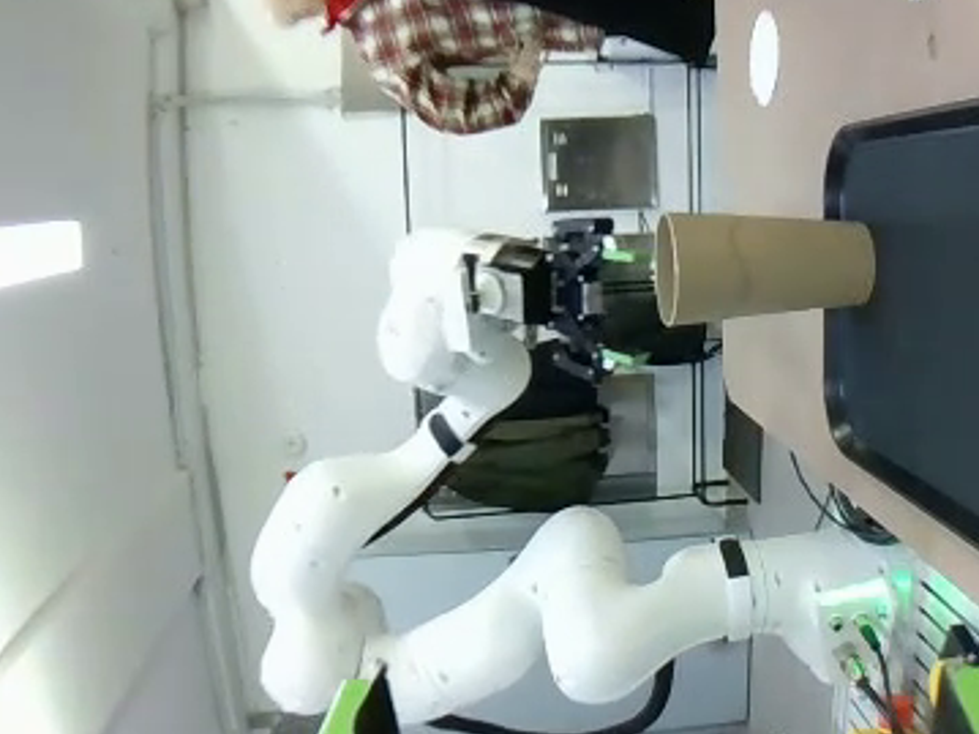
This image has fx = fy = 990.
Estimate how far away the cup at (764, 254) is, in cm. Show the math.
Real span ≈ 6.9 cm
Edge pixels: (764, 216), (764, 312)
Span in pixels = 312 - 216 = 96 px
Depth = focal length * real span / span in pixels = 990 * 6.9 / 96 = 71.2 cm
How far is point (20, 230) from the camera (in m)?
2.745
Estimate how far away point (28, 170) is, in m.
2.788
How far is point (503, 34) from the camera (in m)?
2.206
